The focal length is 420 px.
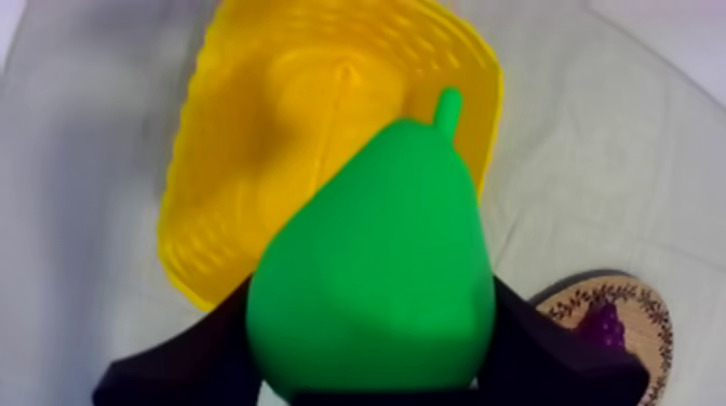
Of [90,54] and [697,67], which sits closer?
[90,54]

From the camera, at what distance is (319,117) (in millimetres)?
329

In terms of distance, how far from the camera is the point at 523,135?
36.6 cm

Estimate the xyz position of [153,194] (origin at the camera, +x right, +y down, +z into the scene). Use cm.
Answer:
(-17.6, -1.0, 32.3)

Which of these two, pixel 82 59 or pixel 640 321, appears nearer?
pixel 82 59

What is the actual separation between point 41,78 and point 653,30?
2.015 ft

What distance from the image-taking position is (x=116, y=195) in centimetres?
31.7

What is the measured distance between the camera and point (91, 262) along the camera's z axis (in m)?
0.32

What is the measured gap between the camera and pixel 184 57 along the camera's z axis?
31.2 cm

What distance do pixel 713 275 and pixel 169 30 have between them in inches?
28.39

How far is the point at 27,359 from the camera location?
1.028 feet

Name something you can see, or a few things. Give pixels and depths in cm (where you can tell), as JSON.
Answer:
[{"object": "basket", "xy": [250, 140], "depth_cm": 31.2}, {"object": "pear", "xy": [378, 270]}]

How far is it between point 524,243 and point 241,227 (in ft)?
0.85

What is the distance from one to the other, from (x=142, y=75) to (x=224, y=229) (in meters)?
0.16

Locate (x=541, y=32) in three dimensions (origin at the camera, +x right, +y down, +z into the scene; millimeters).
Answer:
(174, -169, 354)

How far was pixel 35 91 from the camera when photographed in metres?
0.29

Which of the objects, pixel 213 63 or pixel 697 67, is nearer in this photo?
pixel 213 63

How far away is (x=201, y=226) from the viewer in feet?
0.85
